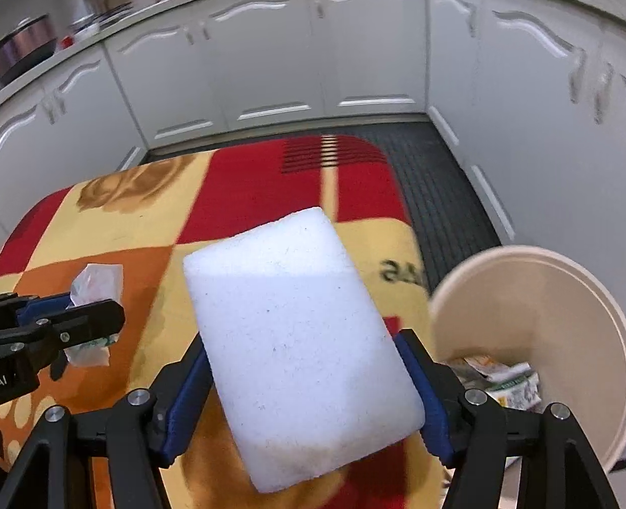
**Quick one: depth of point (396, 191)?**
26.2 centimeters

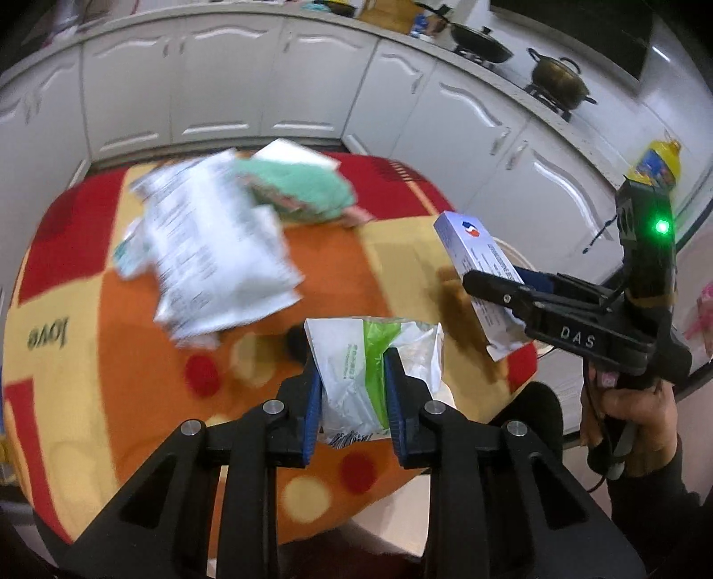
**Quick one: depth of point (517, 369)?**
25.3 centimeters

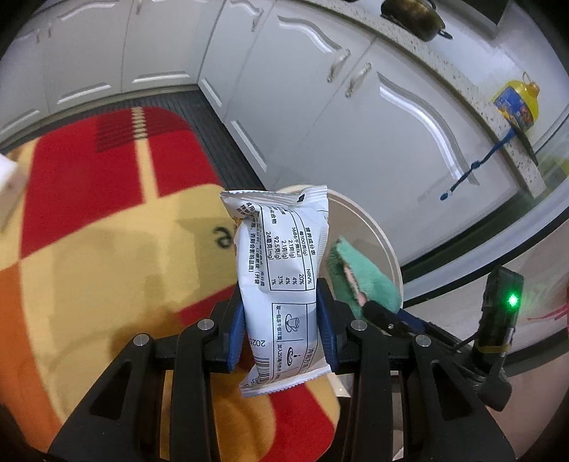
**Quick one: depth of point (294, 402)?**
11.9 centimeters

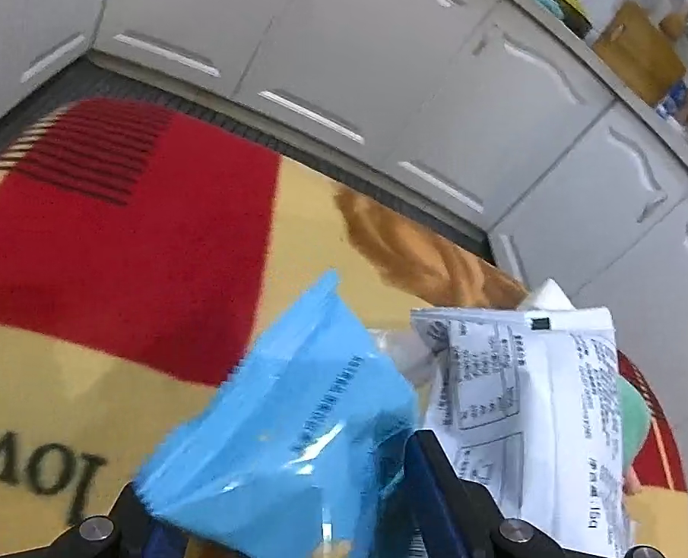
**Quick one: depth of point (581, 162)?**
124.7 centimeters

